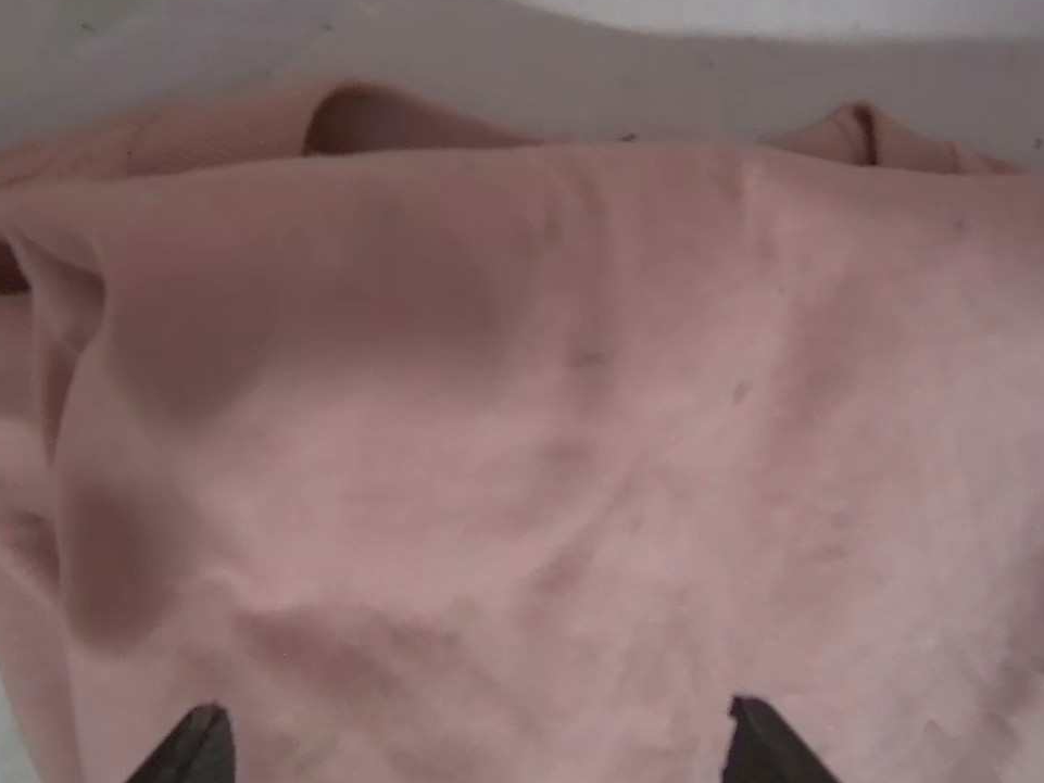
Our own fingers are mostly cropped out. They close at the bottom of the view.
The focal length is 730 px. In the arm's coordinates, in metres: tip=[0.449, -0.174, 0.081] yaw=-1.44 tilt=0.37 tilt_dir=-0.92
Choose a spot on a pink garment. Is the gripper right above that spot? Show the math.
Pink garment: pixel (469, 451)
Going straight down, the gripper lands at: (417, 606)
Offset right in the picture ~ 0.008 m
Offset up in the picture ~ 0.028 m
Picture right, in the arm's axes = (cos(yaw), sin(yaw)) = (cos(-1.44), sin(-1.44)) = (0.130, -0.991)
Picture up, in the arm's axes = (-sin(yaw), cos(yaw)) = (0.991, 0.130)
Move = offset right * picture right + offset up * picture up = 0.008 * (0.130, -0.991) + 0.028 * (0.991, 0.130) = (0.029, -0.004) m
Goal = tip + move = (0.449, -0.174) + (0.029, -0.004) = (0.478, -0.178) m
Distance to move = sqrt(0.029**2 + (-0.004)**2) = 0.029 m
Lined up (within 0.02 m)? 0.029 >= 0.02, so no
